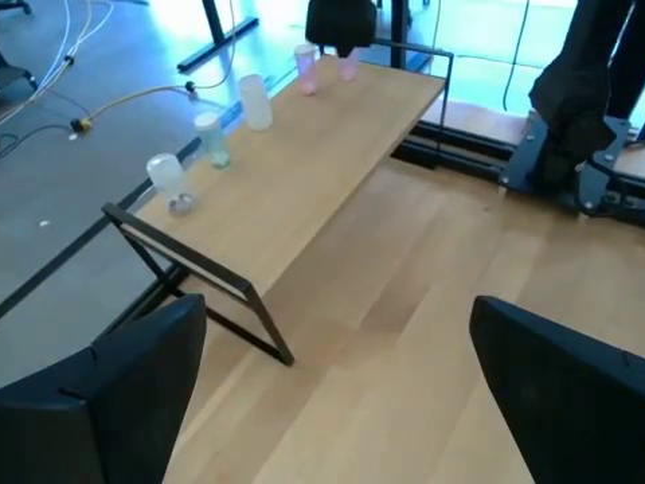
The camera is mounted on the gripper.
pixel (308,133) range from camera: 54 cm
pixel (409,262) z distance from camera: 58 cm
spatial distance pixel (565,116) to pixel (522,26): 262 cm
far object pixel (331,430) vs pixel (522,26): pixel (522,26)
